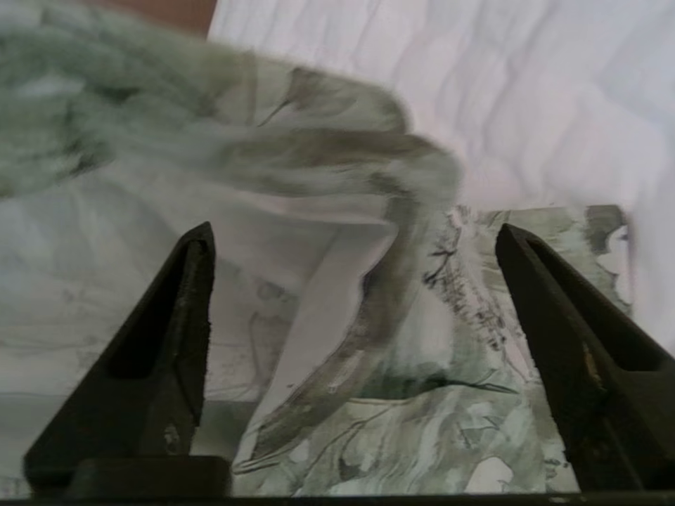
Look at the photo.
depth from camera for the spot at (669,64)
I need it in metres.
Answer:
The spot at (669,64) has a depth from the camera of 0.242m.
depth from camera for the spot at (649,150)
I need it in metres.
Answer:
The spot at (649,150) has a depth from the camera of 0.247m.
depth from camera for the spot at (471,98)
I need it in metres.
Answer:
The spot at (471,98) has a depth from the camera of 0.329m.
depth from camera for the spot at (574,119)
I need it in metres.
Answer:
The spot at (574,119) has a depth from the camera of 0.281m.
depth from camera for the spot at (591,124)
I need it in metres.
Answer:
The spot at (591,124) has a depth from the camera of 0.274m.
depth from camera for the spot at (487,100)
I need it in metres.
Answer:
The spot at (487,100) has a depth from the camera of 0.325m.
For the log: distance between the spot at (574,119) and the spot at (669,64)? I need it in metres.
Answer:
The spot at (574,119) and the spot at (669,64) are 0.052m apart.
